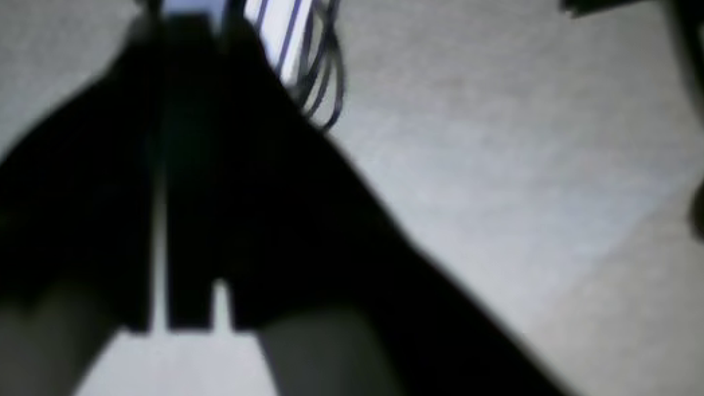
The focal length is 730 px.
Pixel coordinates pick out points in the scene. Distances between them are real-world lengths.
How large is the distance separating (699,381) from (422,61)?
0.868m

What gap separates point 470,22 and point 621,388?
784mm

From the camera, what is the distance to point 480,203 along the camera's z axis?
3.302ft

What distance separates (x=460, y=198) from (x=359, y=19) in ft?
0.989

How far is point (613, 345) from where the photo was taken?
4.191ft

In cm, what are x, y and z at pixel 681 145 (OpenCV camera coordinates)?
(41.3, -7.3, 105.1)

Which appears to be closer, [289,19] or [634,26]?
[289,19]

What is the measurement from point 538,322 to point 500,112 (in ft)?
1.329

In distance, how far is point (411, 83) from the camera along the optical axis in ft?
2.830

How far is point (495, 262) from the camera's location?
3.559 feet

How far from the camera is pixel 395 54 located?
2.727ft

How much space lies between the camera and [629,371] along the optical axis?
133.0cm

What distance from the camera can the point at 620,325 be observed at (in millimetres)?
1252

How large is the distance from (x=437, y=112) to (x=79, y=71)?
1.373 ft

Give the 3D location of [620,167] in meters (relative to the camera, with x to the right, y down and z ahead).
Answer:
(0.336, -0.044, 1.041)

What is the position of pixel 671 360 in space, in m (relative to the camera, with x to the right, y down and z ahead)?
(0.498, 0.257, 1.342)

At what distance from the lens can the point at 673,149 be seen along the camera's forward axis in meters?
1.053

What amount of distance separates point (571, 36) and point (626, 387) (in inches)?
27.83

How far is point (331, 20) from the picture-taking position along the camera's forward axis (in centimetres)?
78.1
